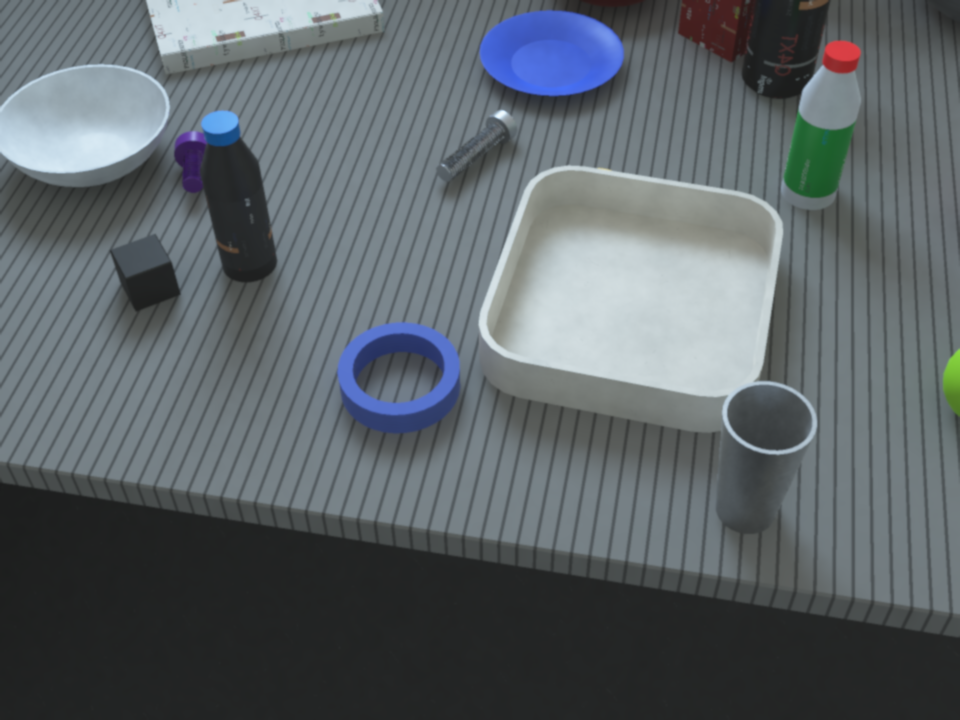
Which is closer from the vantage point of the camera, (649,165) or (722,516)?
(722,516)

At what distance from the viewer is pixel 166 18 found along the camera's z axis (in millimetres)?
1354

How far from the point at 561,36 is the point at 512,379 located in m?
0.507

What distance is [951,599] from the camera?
2.942 feet

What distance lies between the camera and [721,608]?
182.2cm

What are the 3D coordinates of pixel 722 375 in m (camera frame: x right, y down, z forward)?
(0.203, 0.013, 1.035)

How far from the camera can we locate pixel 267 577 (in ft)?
6.123

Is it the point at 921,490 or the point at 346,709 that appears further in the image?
the point at 346,709

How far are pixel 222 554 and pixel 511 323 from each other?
97.6cm

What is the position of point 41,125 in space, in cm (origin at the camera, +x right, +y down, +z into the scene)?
(-44.1, -23.6, 124.4)

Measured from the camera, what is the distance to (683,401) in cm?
97.6

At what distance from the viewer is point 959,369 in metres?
0.972

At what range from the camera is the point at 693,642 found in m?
1.786

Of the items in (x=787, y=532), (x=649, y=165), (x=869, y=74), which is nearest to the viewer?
(x=787, y=532)

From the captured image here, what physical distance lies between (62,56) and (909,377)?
0.942 metres

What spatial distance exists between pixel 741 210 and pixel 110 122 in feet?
2.099

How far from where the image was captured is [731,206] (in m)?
1.131

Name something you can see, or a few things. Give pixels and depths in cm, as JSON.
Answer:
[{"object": "bottle", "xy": [823, 130], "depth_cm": 110.4}, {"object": "cup", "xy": [754, 469], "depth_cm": 86.4}]
